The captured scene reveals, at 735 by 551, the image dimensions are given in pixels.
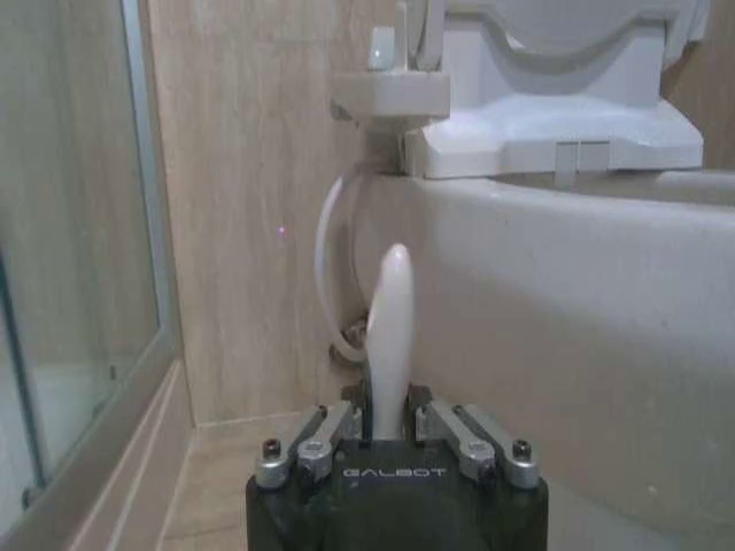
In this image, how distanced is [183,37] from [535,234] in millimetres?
635

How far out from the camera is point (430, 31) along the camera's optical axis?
1.390 ft

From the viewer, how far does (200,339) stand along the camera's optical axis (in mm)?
723

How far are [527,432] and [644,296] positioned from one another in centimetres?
12.1

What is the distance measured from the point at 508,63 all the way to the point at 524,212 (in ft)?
0.817

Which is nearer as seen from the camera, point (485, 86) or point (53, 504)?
point (53, 504)

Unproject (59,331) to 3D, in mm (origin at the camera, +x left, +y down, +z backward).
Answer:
(321, 37, -378)

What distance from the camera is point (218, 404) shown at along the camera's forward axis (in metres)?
0.753

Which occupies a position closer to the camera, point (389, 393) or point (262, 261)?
point (389, 393)

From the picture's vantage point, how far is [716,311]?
0.195 m

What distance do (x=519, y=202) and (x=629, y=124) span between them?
311 millimetres

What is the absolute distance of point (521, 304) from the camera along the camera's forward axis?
29.4 centimetres

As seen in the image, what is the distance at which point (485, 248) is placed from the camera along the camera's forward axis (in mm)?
323

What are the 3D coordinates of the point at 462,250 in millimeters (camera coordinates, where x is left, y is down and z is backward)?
(-84, -22, -349)

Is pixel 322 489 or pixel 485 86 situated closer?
pixel 322 489

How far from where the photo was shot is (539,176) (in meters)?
0.456

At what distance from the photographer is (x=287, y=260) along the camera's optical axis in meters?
0.737

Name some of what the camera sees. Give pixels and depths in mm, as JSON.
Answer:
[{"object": "toilet brush", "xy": [393, 333], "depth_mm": 174}]
